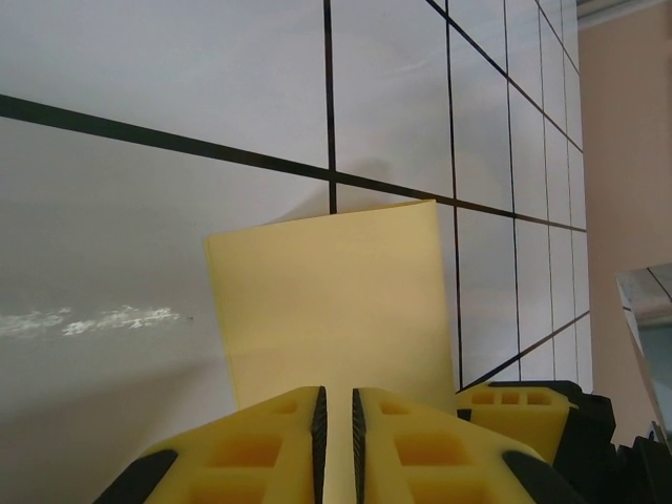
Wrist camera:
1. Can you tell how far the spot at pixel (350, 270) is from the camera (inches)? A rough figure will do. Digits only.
5
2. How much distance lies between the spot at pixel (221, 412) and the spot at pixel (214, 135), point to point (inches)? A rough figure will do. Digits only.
3
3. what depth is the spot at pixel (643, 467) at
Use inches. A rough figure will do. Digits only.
5
